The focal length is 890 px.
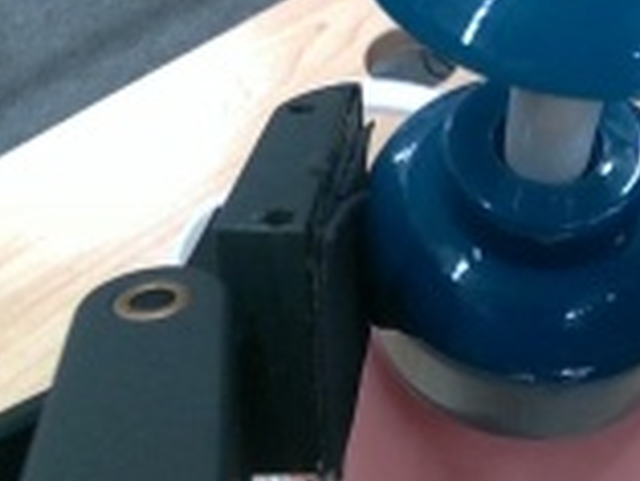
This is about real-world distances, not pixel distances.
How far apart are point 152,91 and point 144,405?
16.36 inches

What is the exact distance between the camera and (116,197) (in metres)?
0.428

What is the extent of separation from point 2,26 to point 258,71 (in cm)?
120.6

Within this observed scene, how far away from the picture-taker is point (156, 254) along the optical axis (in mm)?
406

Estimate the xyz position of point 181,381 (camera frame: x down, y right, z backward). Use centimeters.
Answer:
(1.0, -1.0, -6.9)

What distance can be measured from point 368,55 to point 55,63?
1.114 metres

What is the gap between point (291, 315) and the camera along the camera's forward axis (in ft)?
0.267

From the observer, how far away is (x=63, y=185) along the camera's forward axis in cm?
43.7

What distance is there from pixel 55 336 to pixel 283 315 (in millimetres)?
326

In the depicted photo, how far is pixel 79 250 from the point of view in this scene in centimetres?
41.3

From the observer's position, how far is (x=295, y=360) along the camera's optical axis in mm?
82

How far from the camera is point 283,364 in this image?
0.271 feet

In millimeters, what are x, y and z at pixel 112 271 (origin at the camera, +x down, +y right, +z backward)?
(12, -87, -403)

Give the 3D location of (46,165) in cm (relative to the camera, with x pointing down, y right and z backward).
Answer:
(-3.7, -12.7, -44.7)

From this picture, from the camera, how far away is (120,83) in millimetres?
1422

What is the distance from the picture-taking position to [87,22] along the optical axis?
151.6cm
